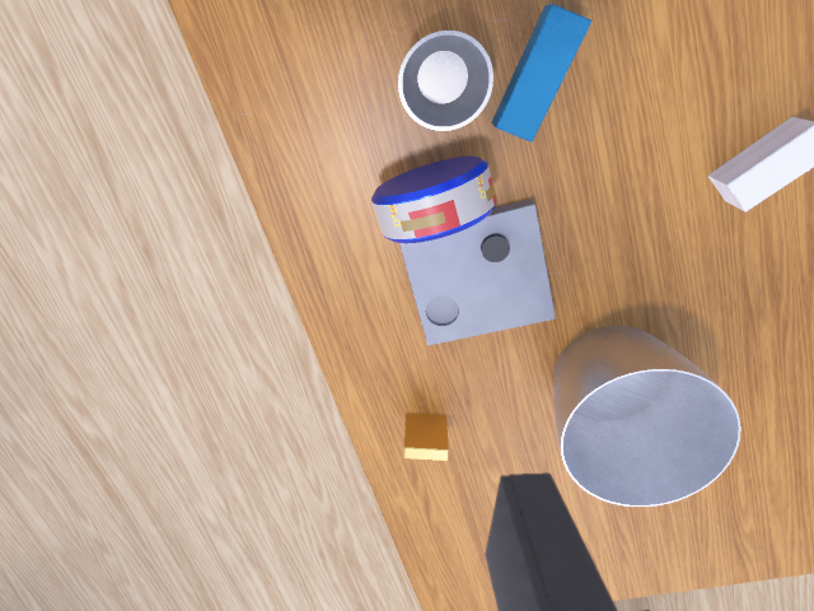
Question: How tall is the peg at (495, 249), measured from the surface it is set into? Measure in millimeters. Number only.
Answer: 6

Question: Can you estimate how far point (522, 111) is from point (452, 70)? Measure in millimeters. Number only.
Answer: 60

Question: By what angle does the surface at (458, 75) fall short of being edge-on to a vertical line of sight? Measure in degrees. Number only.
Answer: 90

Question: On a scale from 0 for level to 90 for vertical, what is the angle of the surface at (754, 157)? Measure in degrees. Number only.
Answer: 89

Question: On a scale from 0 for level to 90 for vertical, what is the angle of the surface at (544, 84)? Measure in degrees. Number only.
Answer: 0

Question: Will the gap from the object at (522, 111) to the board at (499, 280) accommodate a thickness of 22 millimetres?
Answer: yes

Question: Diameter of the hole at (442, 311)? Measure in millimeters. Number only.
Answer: 27

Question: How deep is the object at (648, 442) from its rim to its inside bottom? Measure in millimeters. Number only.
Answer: 92

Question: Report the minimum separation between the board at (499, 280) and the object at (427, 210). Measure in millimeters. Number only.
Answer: 12

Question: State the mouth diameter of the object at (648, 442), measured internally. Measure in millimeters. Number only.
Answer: 120

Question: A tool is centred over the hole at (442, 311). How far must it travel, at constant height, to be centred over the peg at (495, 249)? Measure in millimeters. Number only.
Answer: 68

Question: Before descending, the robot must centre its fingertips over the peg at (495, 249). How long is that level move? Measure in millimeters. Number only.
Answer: 127

